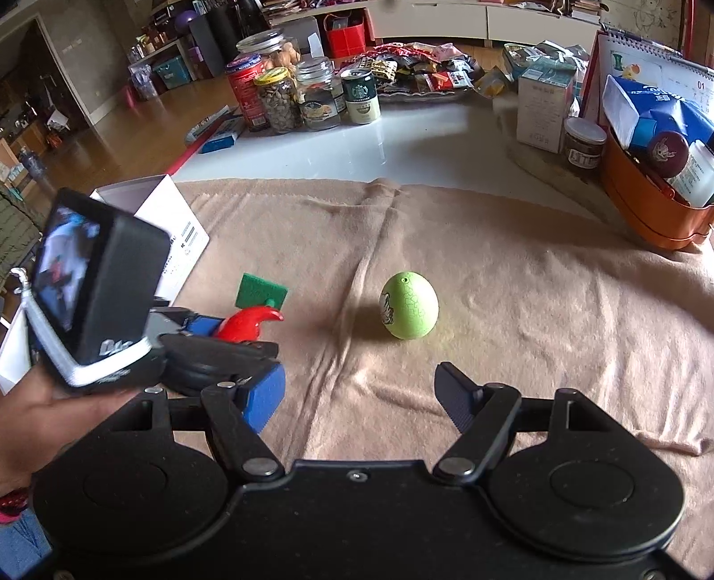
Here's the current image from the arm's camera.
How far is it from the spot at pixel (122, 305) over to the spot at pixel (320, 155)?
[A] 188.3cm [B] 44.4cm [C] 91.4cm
B
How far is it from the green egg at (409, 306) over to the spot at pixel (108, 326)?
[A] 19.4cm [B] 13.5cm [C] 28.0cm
A
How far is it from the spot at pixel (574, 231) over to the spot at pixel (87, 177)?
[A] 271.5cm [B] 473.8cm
A
